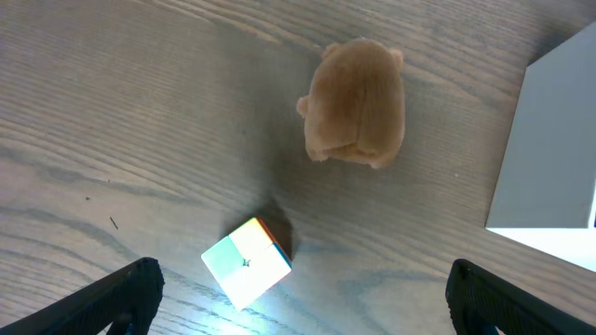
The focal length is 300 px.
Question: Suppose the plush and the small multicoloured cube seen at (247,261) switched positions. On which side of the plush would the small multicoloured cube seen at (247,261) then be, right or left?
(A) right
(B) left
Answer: (A) right

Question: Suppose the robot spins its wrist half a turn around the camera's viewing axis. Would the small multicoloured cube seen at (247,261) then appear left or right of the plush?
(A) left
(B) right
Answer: (B) right

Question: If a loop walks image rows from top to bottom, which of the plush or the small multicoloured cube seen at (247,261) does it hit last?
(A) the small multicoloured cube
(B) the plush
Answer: (A) the small multicoloured cube

